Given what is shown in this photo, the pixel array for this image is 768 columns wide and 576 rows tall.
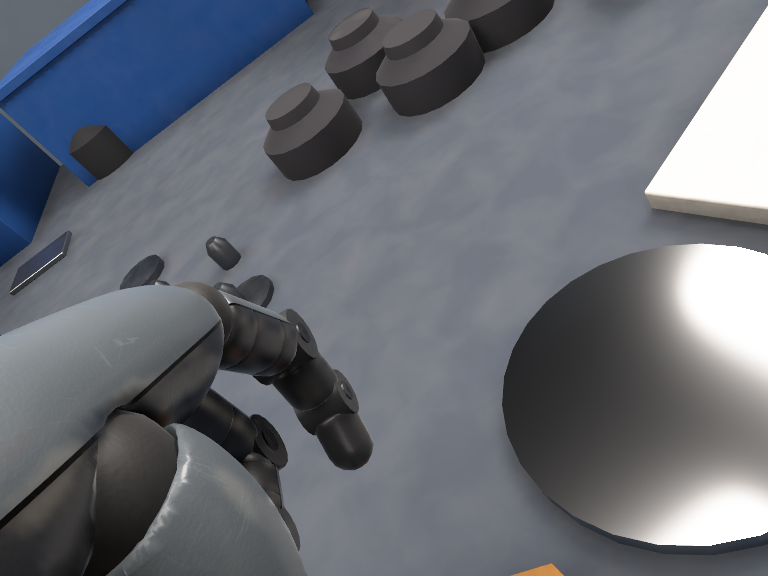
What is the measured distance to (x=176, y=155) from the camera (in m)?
0.87

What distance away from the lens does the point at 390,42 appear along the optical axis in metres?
0.55

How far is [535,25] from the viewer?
1.799 feet

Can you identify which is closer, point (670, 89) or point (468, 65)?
point (670, 89)

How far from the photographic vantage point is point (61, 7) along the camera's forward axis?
1.60 metres

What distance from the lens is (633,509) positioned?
0.23 meters

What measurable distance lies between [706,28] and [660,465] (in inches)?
13.01

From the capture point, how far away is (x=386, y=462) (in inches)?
12.66

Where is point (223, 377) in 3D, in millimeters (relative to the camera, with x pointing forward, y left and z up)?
(451, 122, -68)

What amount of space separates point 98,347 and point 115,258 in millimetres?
707

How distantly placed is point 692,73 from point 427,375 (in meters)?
0.27

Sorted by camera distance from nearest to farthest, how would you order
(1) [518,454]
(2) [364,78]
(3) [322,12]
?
(1) [518,454] → (2) [364,78] → (3) [322,12]

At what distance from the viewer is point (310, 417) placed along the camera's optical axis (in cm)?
18.4

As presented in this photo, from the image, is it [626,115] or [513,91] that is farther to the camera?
[513,91]

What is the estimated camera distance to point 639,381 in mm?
265

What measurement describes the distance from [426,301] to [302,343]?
0.22 meters

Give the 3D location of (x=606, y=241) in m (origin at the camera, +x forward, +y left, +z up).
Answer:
(0.340, -0.127, 0.027)

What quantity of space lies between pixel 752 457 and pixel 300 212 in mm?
420

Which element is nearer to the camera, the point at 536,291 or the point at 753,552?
the point at 753,552

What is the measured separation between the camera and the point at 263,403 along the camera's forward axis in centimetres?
40.7

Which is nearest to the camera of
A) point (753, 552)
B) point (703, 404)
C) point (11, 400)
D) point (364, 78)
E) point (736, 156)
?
point (11, 400)

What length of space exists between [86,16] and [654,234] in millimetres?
915

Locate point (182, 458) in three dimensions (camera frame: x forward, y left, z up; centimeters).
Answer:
(8.3, 2.8, -2.4)
